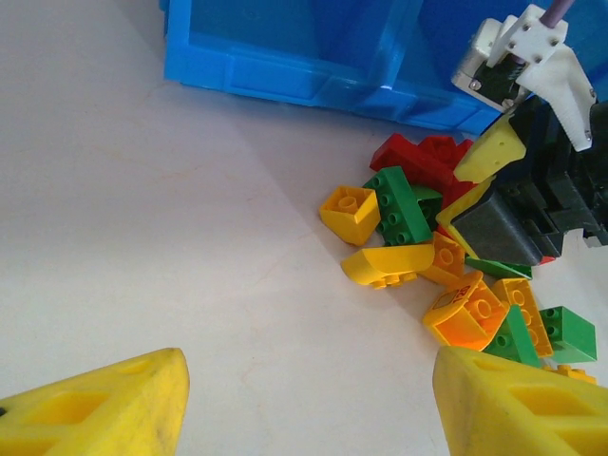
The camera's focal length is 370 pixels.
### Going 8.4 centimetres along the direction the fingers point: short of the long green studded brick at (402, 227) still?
yes

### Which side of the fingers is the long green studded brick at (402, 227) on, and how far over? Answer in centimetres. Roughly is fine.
right 7 centimetres

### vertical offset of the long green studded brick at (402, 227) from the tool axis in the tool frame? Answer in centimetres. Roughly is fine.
down 5 centimetres

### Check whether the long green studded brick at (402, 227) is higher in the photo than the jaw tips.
yes

